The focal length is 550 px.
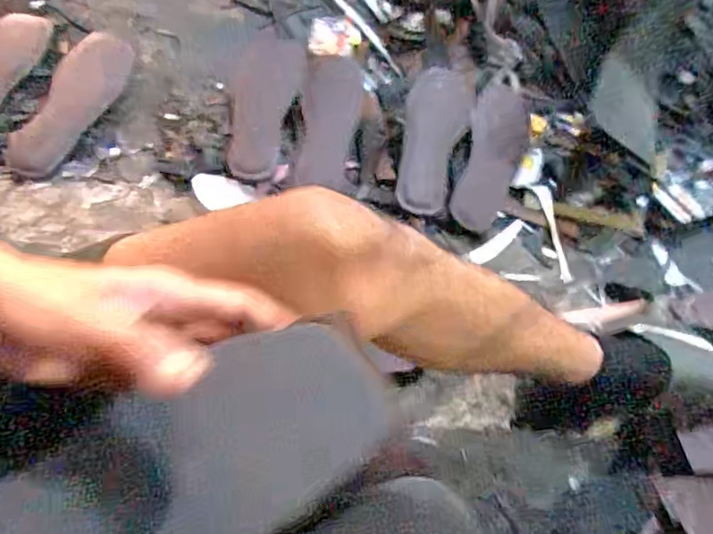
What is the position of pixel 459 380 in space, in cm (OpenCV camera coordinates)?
(12.2, 13.5, 64.6)

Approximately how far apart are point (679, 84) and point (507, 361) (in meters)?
0.590

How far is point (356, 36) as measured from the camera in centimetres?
87.6

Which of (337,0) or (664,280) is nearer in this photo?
(664,280)

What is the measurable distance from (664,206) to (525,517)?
0.467m

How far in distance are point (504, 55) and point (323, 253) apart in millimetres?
667

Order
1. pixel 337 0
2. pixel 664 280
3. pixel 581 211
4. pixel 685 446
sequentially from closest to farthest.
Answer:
1. pixel 685 446
2. pixel 664 280
3. pixel 581 211
4. pixel 337 0

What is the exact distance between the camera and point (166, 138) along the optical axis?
784 millimetres

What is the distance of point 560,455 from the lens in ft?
2.003

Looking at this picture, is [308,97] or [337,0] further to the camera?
[337,0]

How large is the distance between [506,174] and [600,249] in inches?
6.61

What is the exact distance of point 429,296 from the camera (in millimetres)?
368

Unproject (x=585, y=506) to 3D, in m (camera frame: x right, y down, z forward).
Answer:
(0.241, 0.252, 0.574)

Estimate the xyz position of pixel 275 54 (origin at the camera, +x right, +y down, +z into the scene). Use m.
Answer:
(-0.125, -0.329, 0.846)

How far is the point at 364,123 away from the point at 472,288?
0.454 metres

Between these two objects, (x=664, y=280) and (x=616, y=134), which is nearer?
(x=664, y=280)

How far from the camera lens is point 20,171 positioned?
73.2 centimetres

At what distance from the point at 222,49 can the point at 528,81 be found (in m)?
0.476

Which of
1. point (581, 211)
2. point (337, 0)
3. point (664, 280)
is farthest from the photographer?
point (337, 0)

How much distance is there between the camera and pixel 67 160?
0.752 metres

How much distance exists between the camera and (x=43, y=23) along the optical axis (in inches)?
32.34

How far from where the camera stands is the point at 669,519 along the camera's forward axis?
1.778ft

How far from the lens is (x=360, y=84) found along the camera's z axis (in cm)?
82.3
